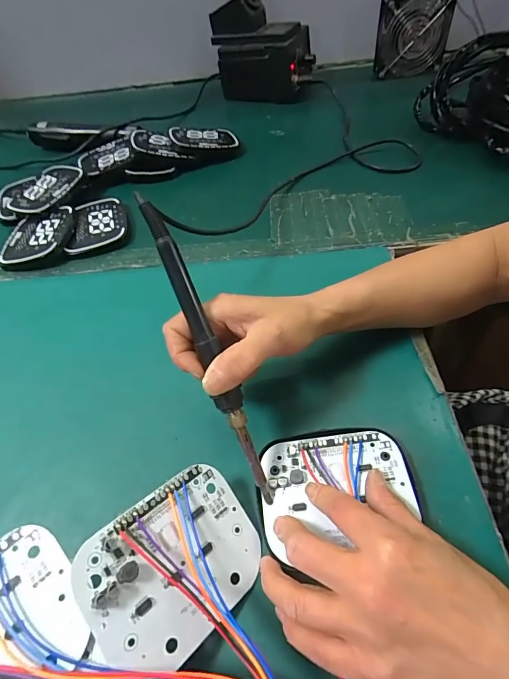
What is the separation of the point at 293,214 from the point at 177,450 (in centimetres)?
32.5

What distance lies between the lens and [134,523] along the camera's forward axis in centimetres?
22.6

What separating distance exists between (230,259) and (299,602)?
33.8 cm

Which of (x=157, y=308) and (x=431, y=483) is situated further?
(x=157, y=308)

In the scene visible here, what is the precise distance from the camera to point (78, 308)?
0.406 m

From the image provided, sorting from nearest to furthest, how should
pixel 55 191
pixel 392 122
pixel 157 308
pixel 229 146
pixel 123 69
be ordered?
pixel 157 308
pixel 55 191
pixel 229 146
pixel 392 122
pixel 123 69

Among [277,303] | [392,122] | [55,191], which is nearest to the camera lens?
[277,303]

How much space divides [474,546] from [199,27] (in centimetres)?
87.9

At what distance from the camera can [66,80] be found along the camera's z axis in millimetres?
853

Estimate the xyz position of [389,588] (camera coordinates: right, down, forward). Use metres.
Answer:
(0.064, 0.118, 0.179)

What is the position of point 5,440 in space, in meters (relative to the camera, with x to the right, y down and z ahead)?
(-0.208, 0.085, 0.320)

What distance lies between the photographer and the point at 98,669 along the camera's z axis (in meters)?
0.191

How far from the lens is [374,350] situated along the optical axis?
13.37 inches

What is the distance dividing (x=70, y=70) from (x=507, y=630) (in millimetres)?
1095

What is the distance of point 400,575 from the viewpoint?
0.594ft

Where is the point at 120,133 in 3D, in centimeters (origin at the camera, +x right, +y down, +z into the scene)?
(-22.1, -34.1, 62.1)

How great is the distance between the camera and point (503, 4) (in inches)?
30.59

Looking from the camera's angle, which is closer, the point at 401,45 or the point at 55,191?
the point at 55,191

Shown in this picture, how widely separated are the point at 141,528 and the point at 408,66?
86.0 cm

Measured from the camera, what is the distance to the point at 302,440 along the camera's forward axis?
289 mm

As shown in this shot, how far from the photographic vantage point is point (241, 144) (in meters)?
0.599

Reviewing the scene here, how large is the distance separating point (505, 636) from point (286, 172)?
1.967ft

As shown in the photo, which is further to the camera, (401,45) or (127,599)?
(401,45)
